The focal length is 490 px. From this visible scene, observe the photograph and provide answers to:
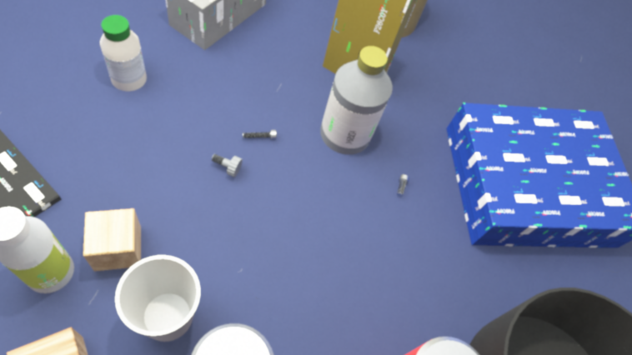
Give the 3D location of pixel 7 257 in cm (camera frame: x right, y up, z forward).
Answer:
(-26.5, -6.9, 41.3)

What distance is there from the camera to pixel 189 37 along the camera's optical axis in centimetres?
68.6

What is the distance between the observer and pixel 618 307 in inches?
18.92

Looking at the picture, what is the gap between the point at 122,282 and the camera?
0.430 meters

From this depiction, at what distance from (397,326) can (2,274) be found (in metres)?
0.417

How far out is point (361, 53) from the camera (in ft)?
1.735

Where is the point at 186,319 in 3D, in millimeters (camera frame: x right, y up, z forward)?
(-114, -125, 423)

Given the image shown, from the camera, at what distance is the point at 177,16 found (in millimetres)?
669

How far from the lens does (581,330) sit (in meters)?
0.535

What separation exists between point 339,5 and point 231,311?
386 mm

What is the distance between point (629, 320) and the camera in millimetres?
481

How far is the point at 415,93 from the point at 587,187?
253mm

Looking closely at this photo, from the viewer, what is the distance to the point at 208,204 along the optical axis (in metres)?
0.567

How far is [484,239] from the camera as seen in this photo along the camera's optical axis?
581 mm

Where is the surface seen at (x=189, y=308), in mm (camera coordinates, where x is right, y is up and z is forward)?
(-130, -135, 497)
